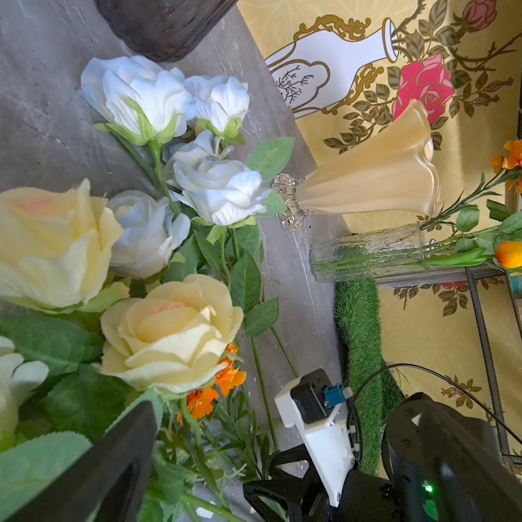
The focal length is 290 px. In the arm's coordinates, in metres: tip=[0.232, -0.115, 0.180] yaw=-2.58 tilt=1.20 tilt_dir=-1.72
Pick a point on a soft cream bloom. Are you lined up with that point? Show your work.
Soft cream bloom: pixel (29, 242)
Spot straight below the gripper: (82, 394)
Error right in the image ≈ -0.047 m
Error up in the image ≈ 0.061 m
Image right, in the arm's axes = (cos(yaw), sin(yaw)) = (cos(-2.58), sin(-2.58)) = (-0.846, -0.533)
Image up, in the arm's axes = (-sin(yaw), cos(yaw)) = (0.533, -0.846)
Move = error right * image right + error up * image up = -0.047 * (-0.846, -0.533) + 0.061 * (0.533, -0.846) = (0.072, -0.027) m
New position = tip + move = (0.232, -0.115) + (0.072, -0.027) = (0.304, -0.142) m
Distance to move = sqrt(0.072^2 + (-0.027)^2) = 0.077 m
Lined up (within 0.02 m)? 0.077 >= 0.02, so no
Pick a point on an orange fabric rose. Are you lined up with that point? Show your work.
Orange fabric rose: pixel (516, 254)
Spot straight below the gripper: (82, 394)
Error right in the image ≈ 0.364 m
Error up in the image ≈ 0.130 m
Image right, in the arm's axes = (cos(yaw), sin(yaw)) = (cos(-2.58), sin(-2.58)) = (-0.846, -0.533)
Image up, in the arm's axes = (-sin(yaw), cos(yaw)) = (0.533, -0.846)
Move = error right * image right + error up * image up = 0.364 * (-0.846, -0.533) + 0.130 * (0.533, -0.846) = (-0.239, -0.304) m
New position = tip + move = (0.232, -0.115) + (-0.239, -0.304) = (-0.007, -0.419) m
Distance to move = sqrt((-0.239)^2 + (-0.304)^2) = 0.387 m
Lined up (within 0.02 m)? 0.387 >= 0.02, so no
